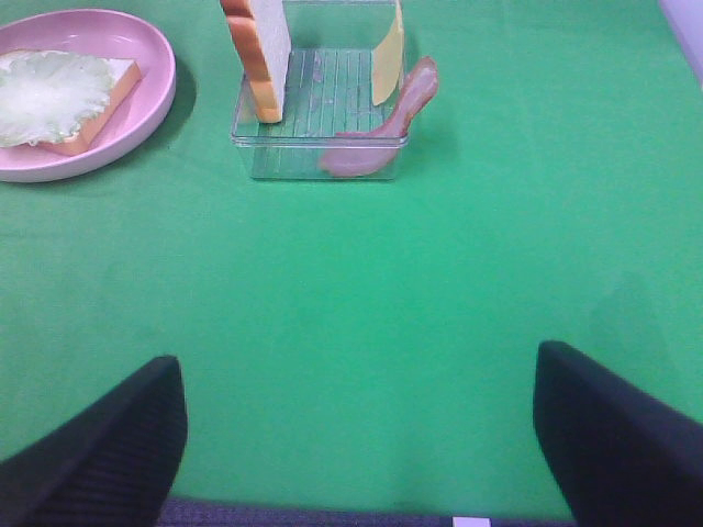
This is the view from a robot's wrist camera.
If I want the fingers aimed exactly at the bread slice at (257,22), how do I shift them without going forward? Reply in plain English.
Lining the jaws up with the bread slice at (257,22) requires a translation of 2.4 inches left and 3.1 inches up.
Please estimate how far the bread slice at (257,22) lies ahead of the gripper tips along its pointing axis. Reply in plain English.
The gripper's remaining advance to be level with the bread slice at (257,22) is 13.0 inches.
